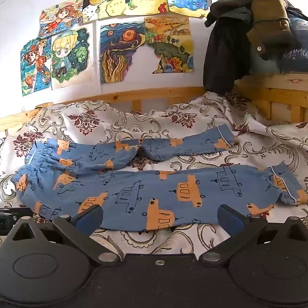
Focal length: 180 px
Input: Of the floral bedspread near 288,151 and the spot at 255,101, which one is farther from the camera?
Output: the spot at 255,101
Input: whether the spot at 167,57 is farther from the viewer than the spot at 294,130
Yes or no?
Output: yes
Input: Tell me the distance from the viewpoint to the spot at 7,173.
Output: 345 mm
Input: Tell me how far into the scene the spot at 255,176 sits, measured from the camera.
Output: 311 mm
Input: Distance from camera: which is greater, the spot at 49,187 or the spot at 205,194?
Output: the spot at 49,187
